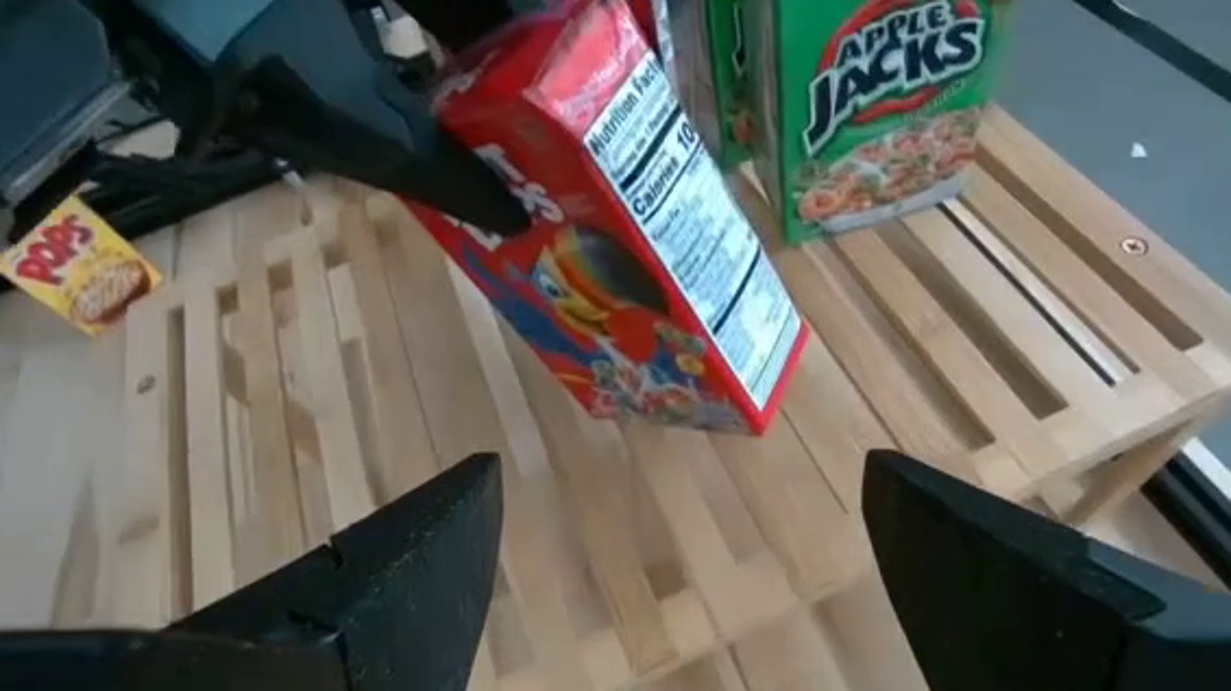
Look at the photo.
To end up at the green box seen at (874, 38), should the red box seen at (637, 288) be nudged left or right?
Answer: right
Starting from the green box seen at (874, 38), which way in the image do you go to reach the red box seen at (637, 288): up or down?
Answer: down
